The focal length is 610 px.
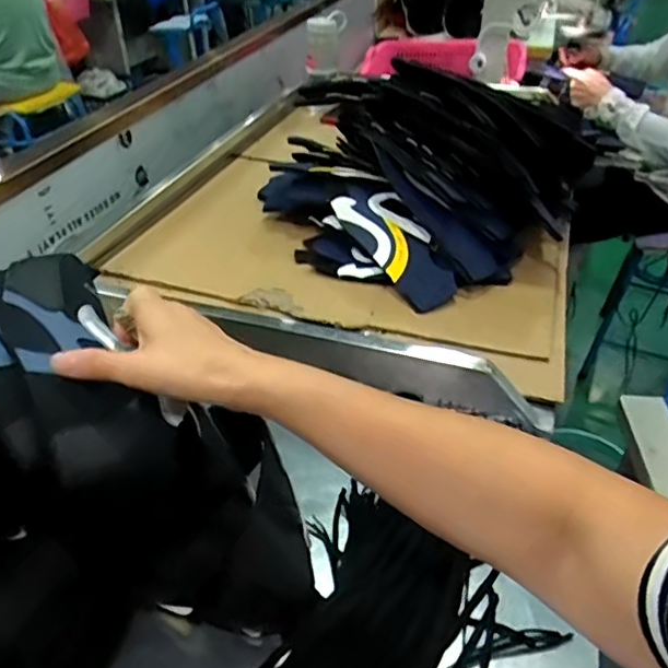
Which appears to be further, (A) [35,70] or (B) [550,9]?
(A) [35,70]

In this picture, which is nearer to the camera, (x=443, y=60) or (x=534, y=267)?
(x=534, y=267)

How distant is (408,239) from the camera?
86.8 cm

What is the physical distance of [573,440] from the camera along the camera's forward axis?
143.2 centimetres

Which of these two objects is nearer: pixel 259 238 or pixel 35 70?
pixel 259 238

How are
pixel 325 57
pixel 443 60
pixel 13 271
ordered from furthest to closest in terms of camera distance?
1. pixel 443 60
2. pixel 325 57
3. pixel 13 271

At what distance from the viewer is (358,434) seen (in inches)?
14.38

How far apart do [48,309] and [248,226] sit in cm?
58.7

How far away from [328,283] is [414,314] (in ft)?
0.426

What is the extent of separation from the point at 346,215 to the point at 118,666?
0.635 meters

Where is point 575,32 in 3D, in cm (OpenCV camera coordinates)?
(65.3, -81.5, 165.6)

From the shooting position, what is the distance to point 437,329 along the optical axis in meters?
0.755

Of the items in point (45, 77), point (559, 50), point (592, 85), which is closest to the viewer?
point (592, 85)

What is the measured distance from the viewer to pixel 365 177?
0.933 m

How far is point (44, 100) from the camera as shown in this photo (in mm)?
2502

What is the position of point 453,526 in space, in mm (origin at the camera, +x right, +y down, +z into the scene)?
(71, 114, 362)

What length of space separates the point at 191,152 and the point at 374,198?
45.2cm

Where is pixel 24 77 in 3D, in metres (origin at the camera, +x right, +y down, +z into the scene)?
(-1.196, -0.993, 2.366)

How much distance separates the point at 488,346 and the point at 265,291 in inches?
12.17

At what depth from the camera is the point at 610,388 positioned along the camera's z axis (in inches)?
72.77

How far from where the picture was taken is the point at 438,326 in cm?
75.9

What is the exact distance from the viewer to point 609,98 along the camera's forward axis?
1562 mm

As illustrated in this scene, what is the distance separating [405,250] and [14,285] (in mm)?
515
